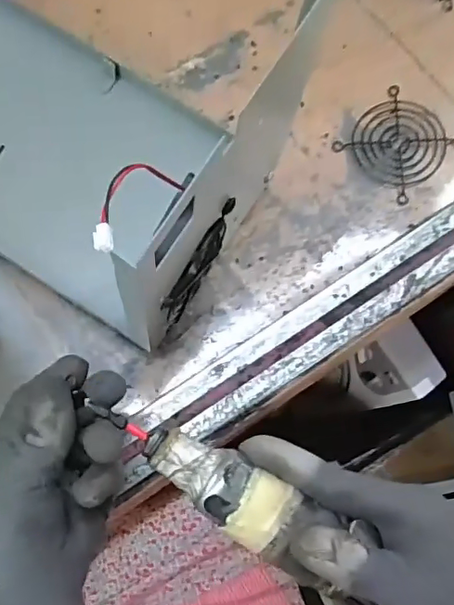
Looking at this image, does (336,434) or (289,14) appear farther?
(336,434)

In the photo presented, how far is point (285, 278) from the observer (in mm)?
386

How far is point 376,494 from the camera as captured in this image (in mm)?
248

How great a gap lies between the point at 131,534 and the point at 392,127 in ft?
1.204

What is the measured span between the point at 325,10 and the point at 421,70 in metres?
0.084

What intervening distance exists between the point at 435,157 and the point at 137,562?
1.247 ft

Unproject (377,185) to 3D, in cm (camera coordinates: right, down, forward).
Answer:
(10.4, -7.7, 41.1)

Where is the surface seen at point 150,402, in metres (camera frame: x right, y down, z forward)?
(-0.052, 0.070, 0.349)

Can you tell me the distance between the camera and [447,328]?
81.3cm

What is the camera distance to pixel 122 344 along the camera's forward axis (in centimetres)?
36.4

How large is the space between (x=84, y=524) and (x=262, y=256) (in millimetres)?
218

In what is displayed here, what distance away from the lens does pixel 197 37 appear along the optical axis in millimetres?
441

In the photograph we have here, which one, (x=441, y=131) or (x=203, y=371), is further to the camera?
(x=441, y=131)

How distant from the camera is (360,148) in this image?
42.0cm

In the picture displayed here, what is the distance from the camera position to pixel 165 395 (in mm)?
351

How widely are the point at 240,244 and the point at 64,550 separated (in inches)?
9.33

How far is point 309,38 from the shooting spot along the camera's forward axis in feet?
1.452

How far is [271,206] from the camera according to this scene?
1.323 ft

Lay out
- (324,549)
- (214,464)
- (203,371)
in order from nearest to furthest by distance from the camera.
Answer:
(324,549), (214,464), (203,371)

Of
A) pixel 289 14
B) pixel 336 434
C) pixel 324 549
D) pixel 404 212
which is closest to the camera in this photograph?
pixel 324 549

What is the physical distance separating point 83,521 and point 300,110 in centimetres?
32.5

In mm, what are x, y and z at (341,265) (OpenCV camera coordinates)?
(77, -20, 389)
